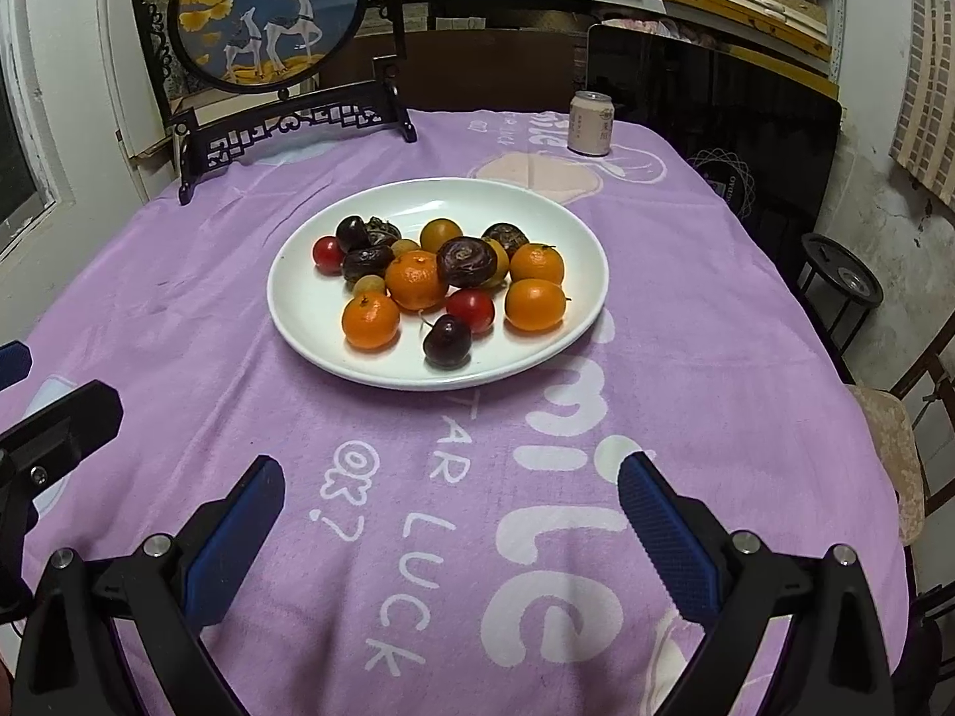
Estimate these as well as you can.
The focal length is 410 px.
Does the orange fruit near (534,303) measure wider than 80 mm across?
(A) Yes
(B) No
B

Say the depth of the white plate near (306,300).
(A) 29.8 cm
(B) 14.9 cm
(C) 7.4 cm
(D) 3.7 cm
A

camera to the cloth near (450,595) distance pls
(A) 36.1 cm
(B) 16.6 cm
B

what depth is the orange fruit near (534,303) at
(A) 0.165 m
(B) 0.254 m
B

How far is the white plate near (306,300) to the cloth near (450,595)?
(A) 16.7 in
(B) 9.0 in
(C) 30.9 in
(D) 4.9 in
B

